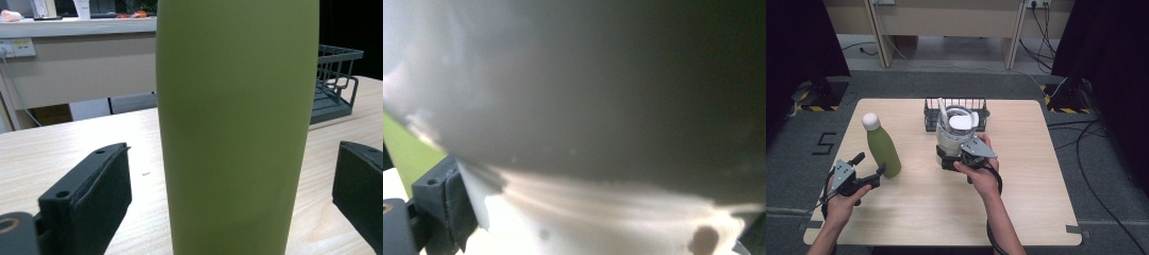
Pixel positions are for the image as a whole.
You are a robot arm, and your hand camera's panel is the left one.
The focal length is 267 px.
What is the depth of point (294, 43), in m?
0.091
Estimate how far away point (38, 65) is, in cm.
133.5
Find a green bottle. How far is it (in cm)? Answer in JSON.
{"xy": [236, 131], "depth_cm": 9.8}
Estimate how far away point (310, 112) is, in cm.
11.2
